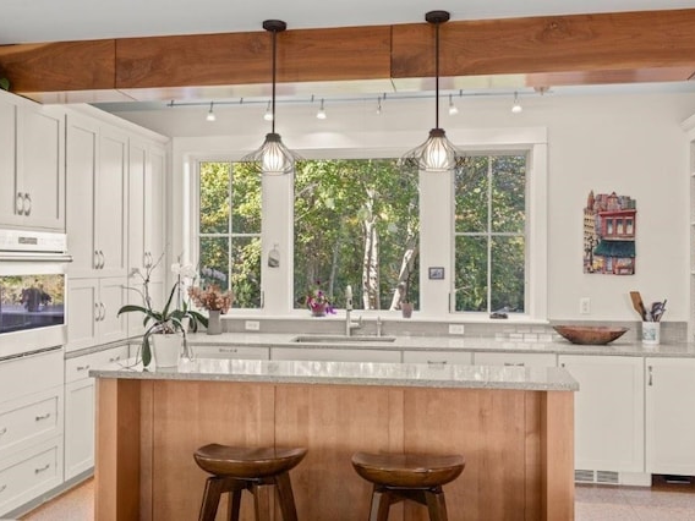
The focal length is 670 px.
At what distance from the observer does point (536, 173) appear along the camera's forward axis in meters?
4.98

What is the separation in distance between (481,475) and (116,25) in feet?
9.01

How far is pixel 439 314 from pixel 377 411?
217cm

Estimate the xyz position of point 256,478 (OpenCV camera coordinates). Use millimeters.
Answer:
(-366, 878, 2717)

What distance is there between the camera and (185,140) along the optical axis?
542 cm

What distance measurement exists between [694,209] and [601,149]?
0.78m

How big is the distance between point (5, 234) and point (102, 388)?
1078mm

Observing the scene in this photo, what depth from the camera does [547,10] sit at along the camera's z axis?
309 cm

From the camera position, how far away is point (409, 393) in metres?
3.05

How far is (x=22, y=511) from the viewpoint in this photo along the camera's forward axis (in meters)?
3.78

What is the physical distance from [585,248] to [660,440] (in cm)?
141

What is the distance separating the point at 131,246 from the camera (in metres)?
4.93

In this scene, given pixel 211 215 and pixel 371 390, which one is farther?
pixel 211 215

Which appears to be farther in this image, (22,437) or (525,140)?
(525,140)

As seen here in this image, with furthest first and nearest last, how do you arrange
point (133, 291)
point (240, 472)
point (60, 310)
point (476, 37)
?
point (133, 291) → point (60, 310) → point (476, 37) → point (240, 472)

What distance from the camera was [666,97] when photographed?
484 centimetres

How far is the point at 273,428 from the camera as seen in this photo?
3.16 metres

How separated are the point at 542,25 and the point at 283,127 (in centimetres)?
255

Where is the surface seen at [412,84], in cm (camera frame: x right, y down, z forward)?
(33, -89, 341)

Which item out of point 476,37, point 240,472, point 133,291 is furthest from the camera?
point 133,291

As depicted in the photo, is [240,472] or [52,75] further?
[52,75]

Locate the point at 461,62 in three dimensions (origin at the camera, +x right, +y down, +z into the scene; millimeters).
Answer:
(552, -953, 3244)

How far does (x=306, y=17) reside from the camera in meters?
3.21
